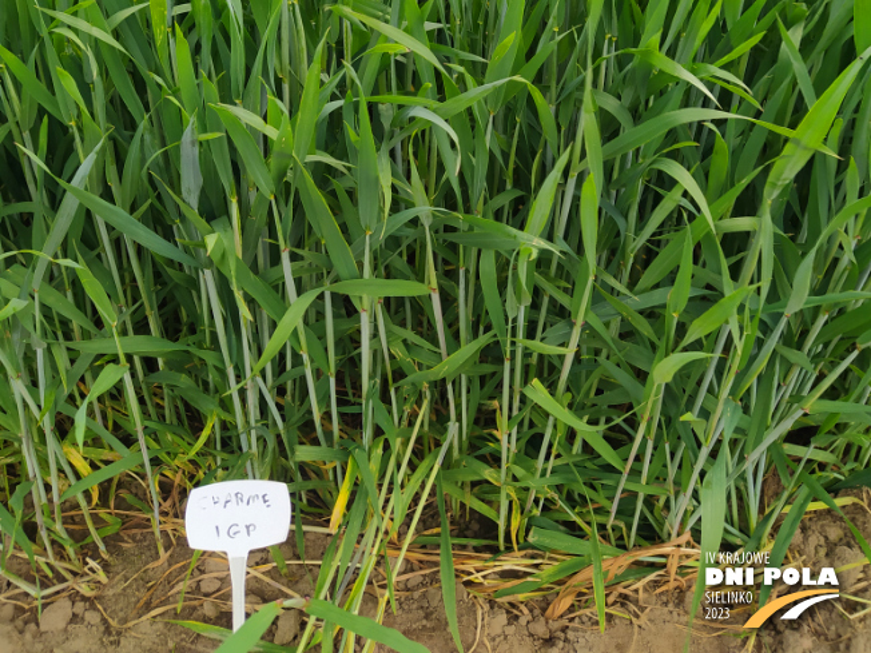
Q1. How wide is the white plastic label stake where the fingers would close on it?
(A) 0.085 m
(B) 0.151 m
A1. A

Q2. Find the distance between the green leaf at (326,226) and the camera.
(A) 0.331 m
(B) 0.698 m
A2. B

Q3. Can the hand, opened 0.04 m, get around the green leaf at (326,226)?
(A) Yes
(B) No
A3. A

